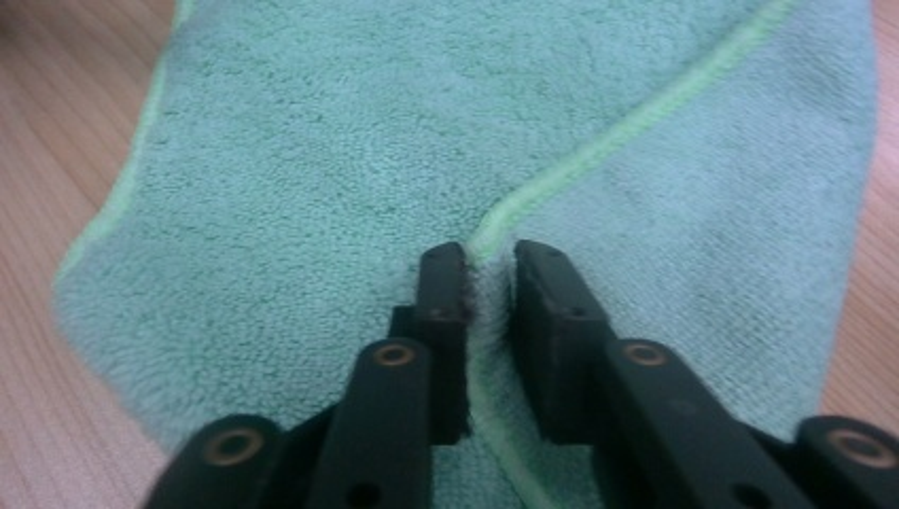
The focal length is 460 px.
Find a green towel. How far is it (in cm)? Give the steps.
Position in the image: (641, 132)
Endpoints: (68, 253), (849, 253)
Apparent size = 849 - 68 = 781 px
Actual size ≈ 18.5 cm
Depth = focal length × actual size / apparent size = 460 × 18.5 / 781 = 10.9 cm
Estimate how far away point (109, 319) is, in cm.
9.8
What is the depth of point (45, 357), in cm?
11.0
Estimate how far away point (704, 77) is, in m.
0.127
